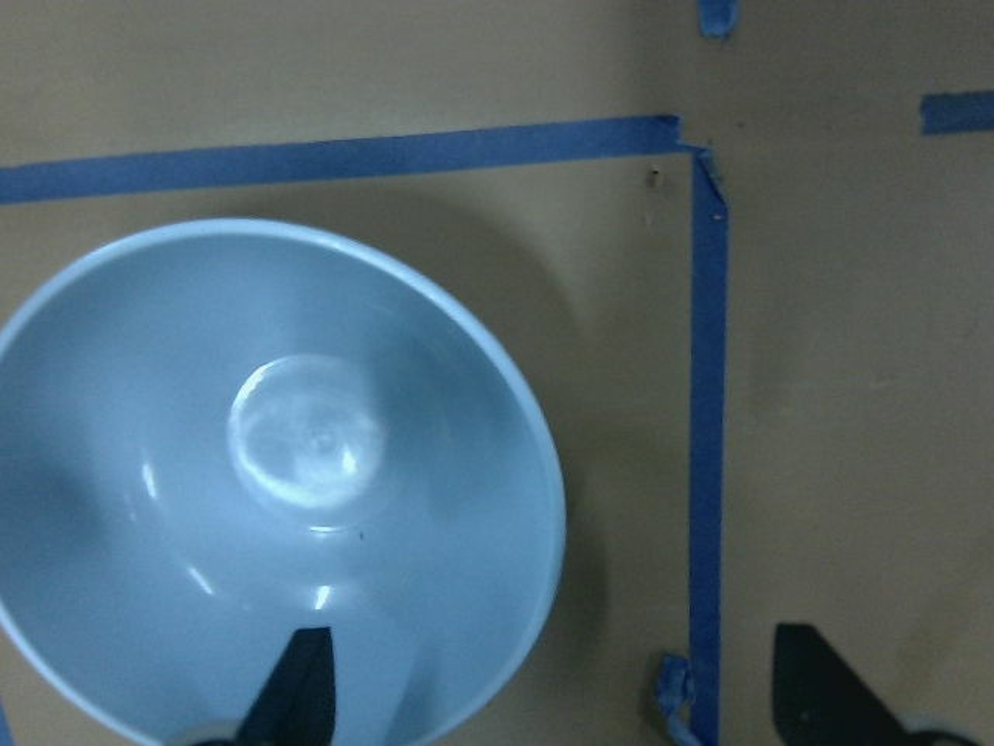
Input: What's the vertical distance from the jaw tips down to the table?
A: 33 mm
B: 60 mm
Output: B
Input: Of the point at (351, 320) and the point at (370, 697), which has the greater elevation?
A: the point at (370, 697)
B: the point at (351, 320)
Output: A
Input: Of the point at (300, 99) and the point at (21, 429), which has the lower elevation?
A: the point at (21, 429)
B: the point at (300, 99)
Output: B
